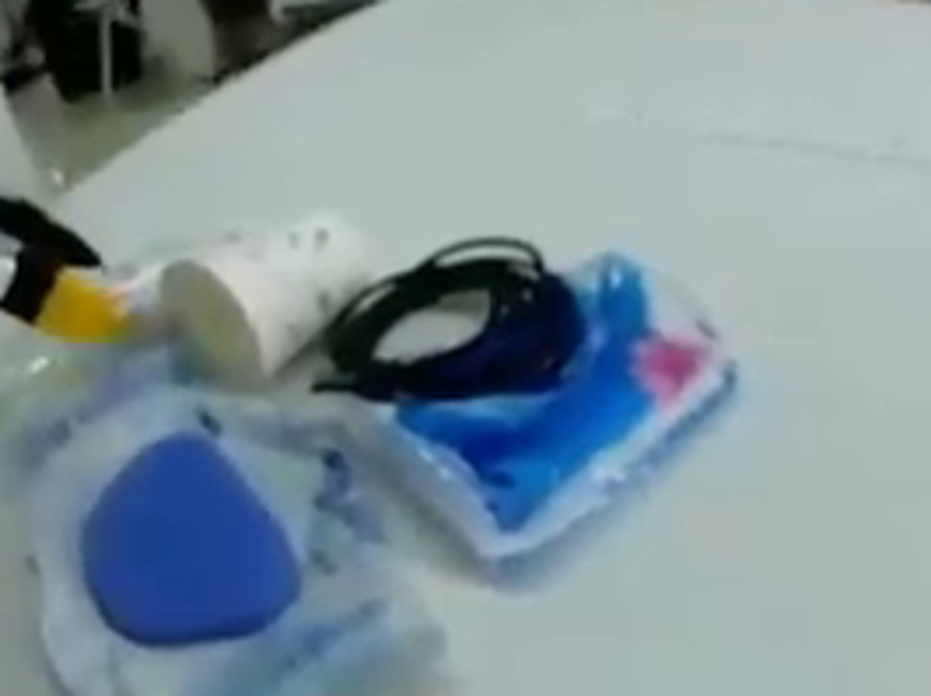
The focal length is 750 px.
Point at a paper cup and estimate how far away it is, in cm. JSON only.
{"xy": [246, 299], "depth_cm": 29.7}
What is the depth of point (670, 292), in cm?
29.9
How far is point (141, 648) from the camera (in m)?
0.228
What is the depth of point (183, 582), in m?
0.243
